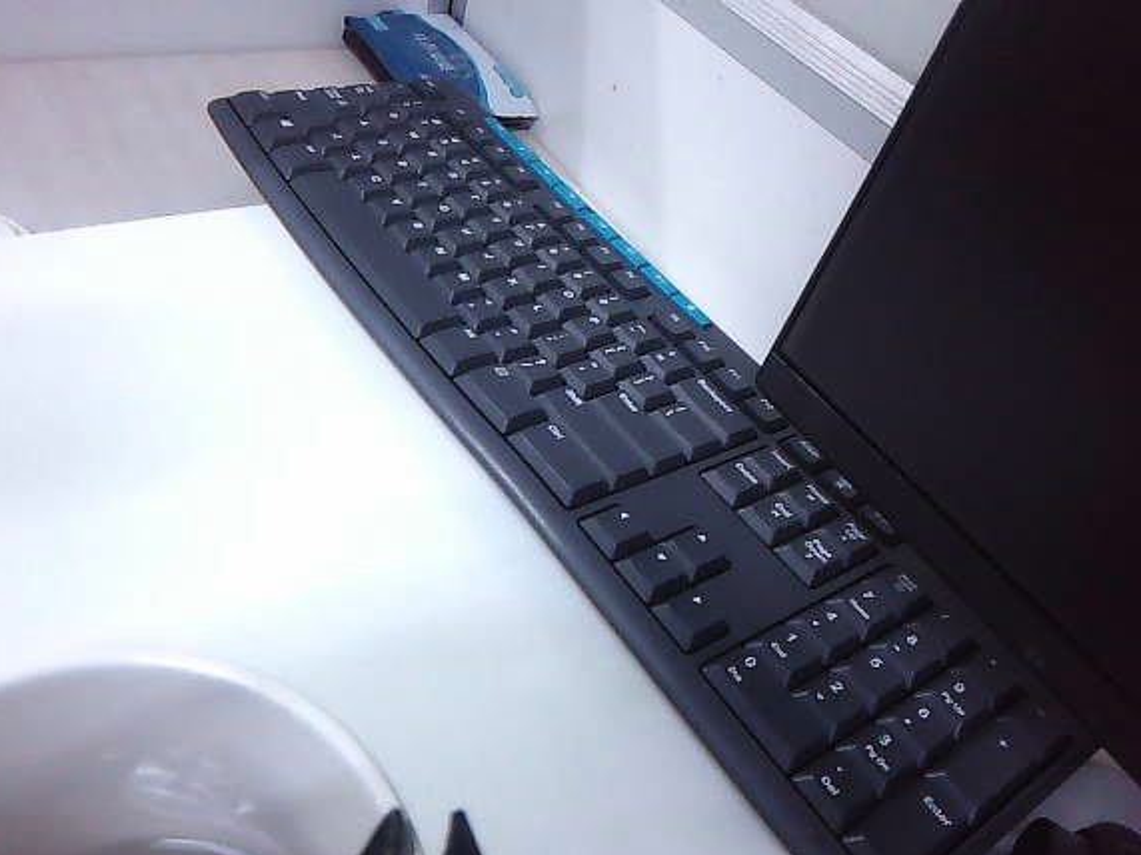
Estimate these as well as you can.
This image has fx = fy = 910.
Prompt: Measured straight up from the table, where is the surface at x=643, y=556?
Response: Approx. 2.6 centimeters.

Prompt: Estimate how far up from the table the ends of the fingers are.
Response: Approx. 15.3 centimeters.

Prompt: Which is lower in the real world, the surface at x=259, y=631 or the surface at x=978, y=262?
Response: The surface at x=259, y=631.

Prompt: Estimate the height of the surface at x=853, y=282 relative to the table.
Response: Approx. 12.7 centimeters.

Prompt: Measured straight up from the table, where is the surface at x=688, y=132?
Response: Approx. 2.6 centimeters.

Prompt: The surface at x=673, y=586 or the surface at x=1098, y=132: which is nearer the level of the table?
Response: The surface at x=673, y=586.

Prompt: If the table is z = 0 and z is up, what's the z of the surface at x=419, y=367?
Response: Approx. 1.7 centimeters.

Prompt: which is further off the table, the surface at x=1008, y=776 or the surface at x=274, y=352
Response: The surface at x=1008, y=776.

